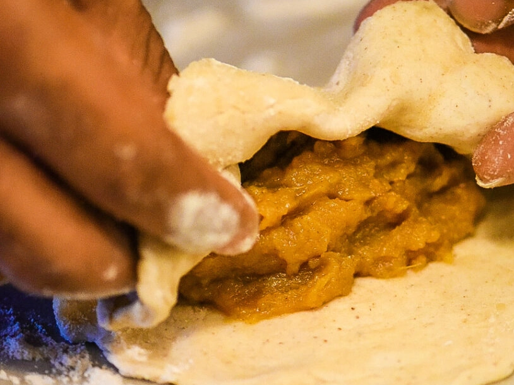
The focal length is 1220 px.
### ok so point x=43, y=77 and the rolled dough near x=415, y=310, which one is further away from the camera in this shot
the rolled dough near x=415, y=310

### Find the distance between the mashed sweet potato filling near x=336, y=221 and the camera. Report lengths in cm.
around 29.5 centimetres

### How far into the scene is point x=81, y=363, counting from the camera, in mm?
around 292 millimetres

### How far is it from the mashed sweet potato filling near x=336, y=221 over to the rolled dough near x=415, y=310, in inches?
around 1.2 inches

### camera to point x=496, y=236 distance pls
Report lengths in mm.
around 327 millimetres

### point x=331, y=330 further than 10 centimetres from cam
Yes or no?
yes

